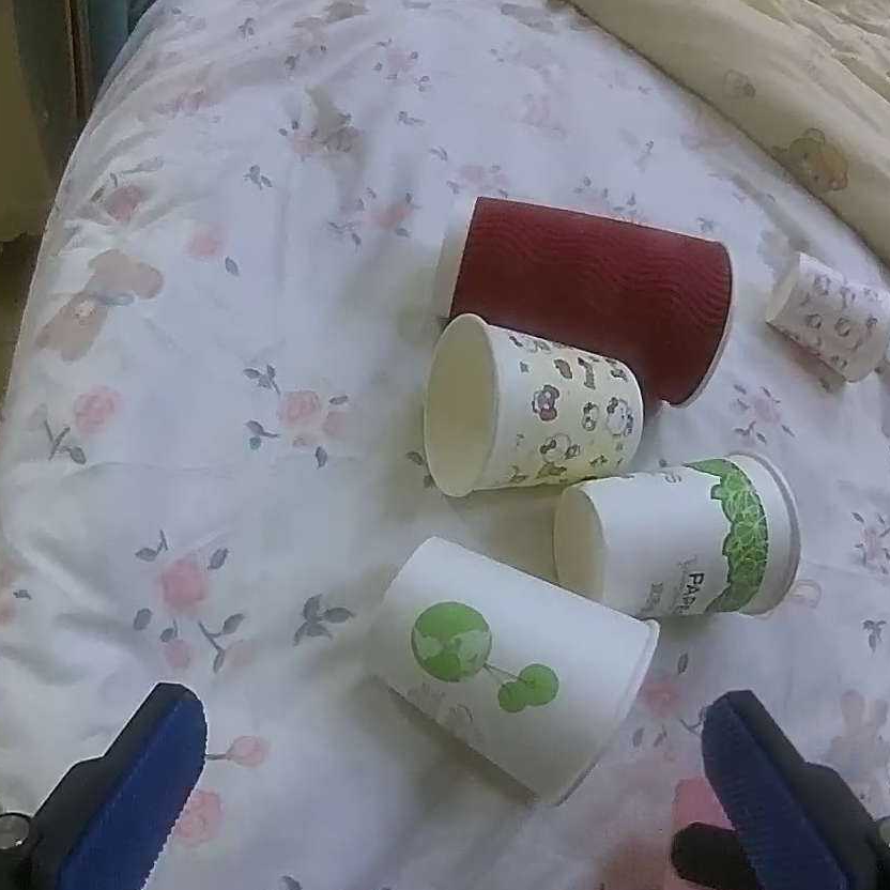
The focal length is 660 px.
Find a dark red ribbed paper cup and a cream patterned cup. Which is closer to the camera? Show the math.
Dark red ribbed paper cup: at (647, 298), depth: about 26.1 cm
Cream patterned cup: at (516, 409), depth: about 22.7 cm
Compare the depths: 22.7 < 26.1
Closer to the camera: cream patterned cup
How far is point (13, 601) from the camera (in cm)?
19.7
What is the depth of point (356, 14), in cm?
40.5
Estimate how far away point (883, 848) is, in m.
0.06
